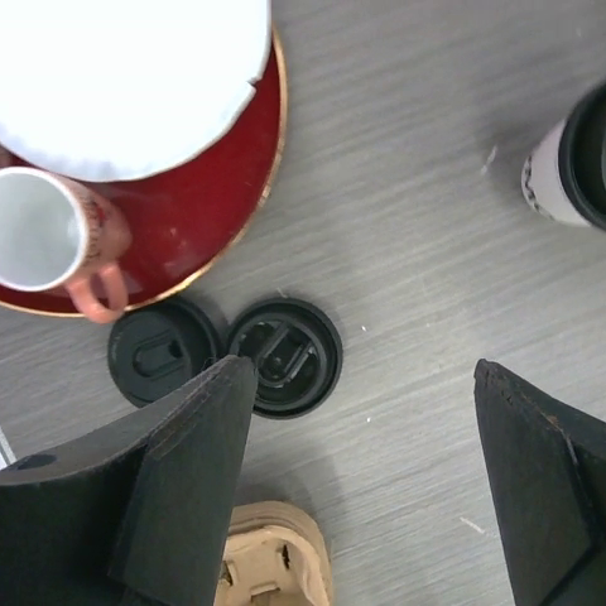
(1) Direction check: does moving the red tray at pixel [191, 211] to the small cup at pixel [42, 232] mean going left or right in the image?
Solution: left
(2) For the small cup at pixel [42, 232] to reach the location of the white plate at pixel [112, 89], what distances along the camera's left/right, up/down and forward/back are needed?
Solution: right by 3.3 centimetres, up by 10.0 centimetres and forward by 2.1 centimetres
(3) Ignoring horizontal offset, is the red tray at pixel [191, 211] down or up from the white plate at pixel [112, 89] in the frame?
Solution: down
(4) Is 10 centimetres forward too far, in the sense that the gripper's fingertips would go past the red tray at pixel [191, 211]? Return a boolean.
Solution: false
